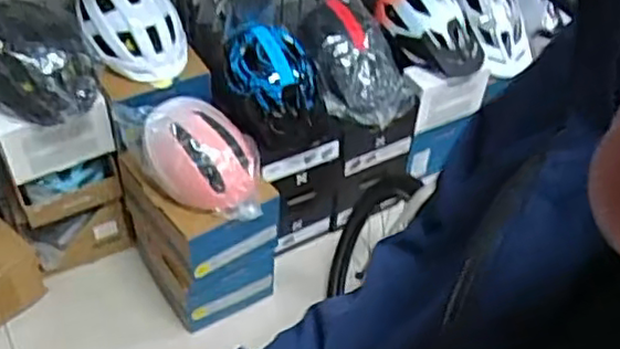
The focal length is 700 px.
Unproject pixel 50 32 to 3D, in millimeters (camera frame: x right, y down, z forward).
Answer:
(-537, -294, 1470)

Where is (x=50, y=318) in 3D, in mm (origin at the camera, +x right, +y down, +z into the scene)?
(-611, 340, 1663)

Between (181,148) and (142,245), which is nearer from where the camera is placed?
(181,148)

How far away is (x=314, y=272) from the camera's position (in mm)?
1868

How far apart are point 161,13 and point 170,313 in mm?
730

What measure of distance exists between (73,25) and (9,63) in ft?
0.55

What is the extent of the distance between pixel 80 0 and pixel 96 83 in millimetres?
183

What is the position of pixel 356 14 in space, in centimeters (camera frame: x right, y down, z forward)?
(11.2, -38.4, 167.4)

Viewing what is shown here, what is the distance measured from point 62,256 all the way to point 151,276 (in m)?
0.22

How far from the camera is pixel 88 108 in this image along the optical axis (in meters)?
1.47

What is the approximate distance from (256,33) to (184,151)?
1.098 ft

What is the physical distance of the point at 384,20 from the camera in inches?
67.03

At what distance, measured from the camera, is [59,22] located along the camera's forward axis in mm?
1487

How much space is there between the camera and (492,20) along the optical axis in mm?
1773

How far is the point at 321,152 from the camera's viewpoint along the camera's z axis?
161.5 cm

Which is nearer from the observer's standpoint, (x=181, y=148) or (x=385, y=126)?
(x=181, y=148)

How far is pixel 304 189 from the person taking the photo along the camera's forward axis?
65.25 inches

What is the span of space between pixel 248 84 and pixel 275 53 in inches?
3.72

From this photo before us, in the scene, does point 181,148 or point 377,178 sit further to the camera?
point 377,178

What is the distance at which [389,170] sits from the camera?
1.80 metres

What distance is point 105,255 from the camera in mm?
1775
